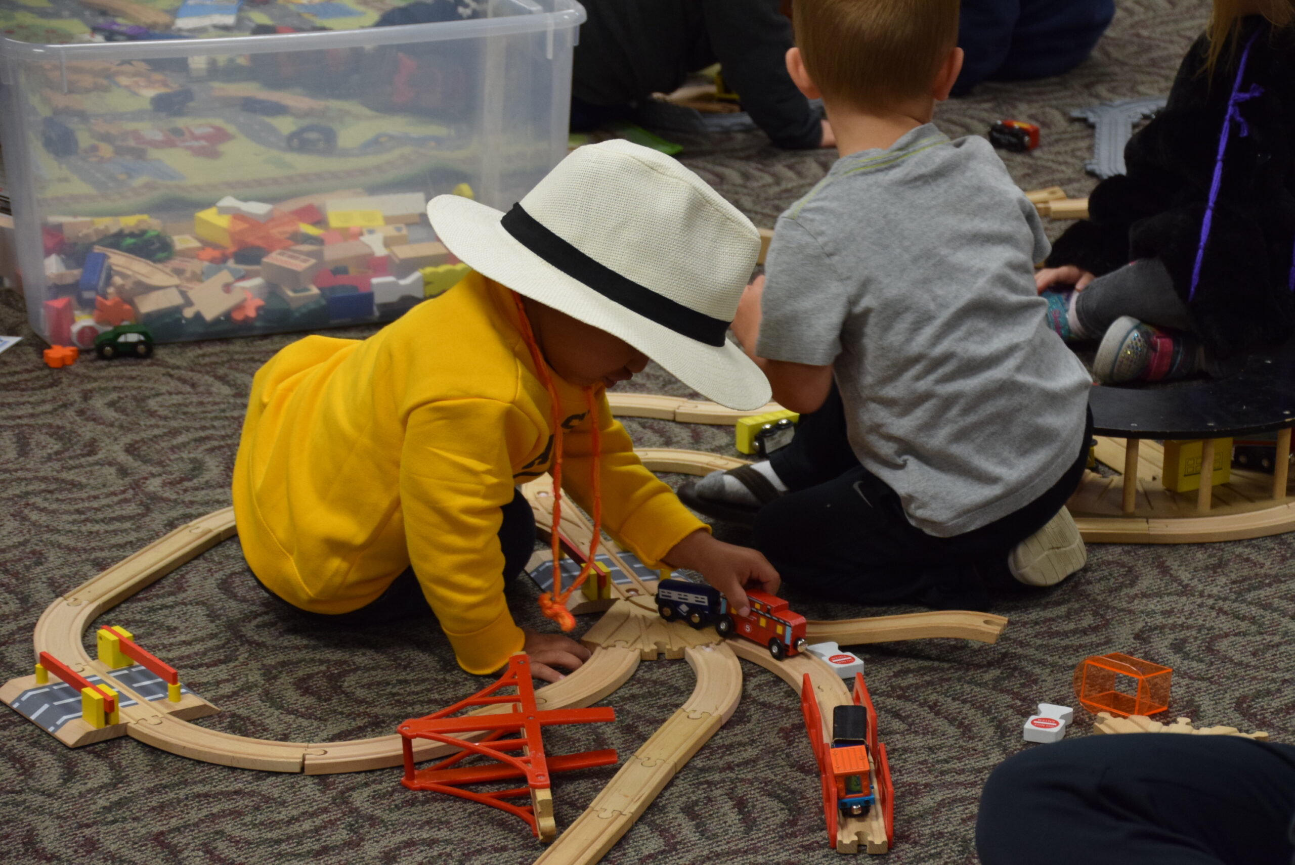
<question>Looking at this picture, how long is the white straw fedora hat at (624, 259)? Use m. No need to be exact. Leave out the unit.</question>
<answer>0.3</answer>
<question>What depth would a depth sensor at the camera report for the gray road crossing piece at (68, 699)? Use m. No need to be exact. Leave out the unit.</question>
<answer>1.6</answer>
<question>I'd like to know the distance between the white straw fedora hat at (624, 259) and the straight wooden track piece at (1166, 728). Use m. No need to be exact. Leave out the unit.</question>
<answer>0.6</answer>
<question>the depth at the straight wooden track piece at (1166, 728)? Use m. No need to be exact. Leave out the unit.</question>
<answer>1.6</answer>
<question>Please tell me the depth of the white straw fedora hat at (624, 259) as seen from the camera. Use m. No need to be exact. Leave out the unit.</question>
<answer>1.5</answer>
